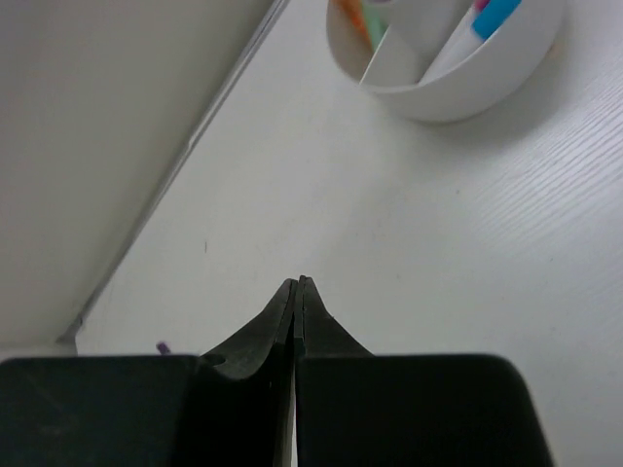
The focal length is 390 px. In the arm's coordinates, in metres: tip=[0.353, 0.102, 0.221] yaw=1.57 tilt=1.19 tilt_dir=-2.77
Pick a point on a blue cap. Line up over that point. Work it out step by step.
Blue cap: at (488, 21)
Spot straight below the gripper: (481, 292)
Error right in the picture: about 0.052 m
Error up in the picture: about 0.144 m
Picture right, in the arm's axes = (cos(yaw), sin(yaw)) = (cos(1.57), sin(1.57)) = (0.001, 1.000)
Picture up, in the arm's axes = (-sin(yaw), cos(yaw)) = (-1.000, 0.001)
Move = error right * picture right + error up * picture up = 0.052 * (0.001, 1.000) + 0.144 * (-1.000, 0.001) = (-0.144, 0.052) m
Target = tip + move = (0.353, 0.102) + (-0.144, 0.052) = (0.209, 0.154) m
Distance to move = sqrt((-0.144)^2 + 0.052^2) = 0.153 m
Lined up to begin with (within 0.02 m)? 0.153 >= 0.02, so no
